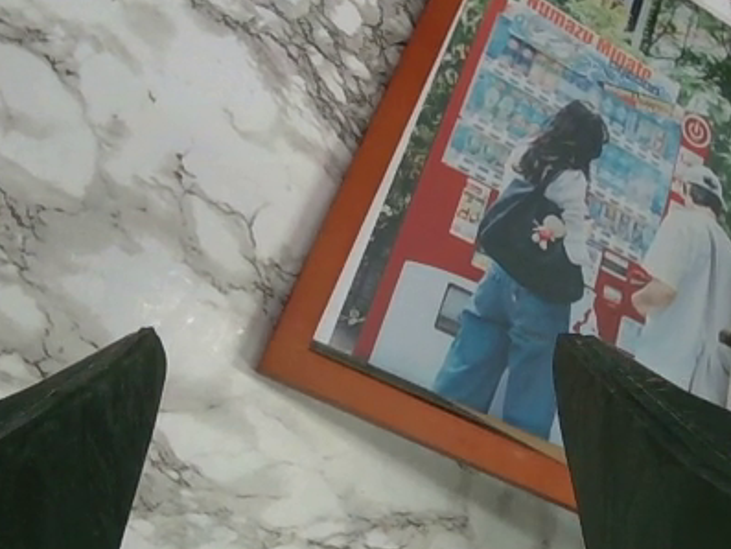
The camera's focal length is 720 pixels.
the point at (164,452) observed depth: 0.38 meters
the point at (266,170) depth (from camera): 0.41 meters
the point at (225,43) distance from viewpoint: 0.40 meters
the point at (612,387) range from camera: 0.11 meters
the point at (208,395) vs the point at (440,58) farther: the point at (440,58)
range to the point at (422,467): 0.47 meters
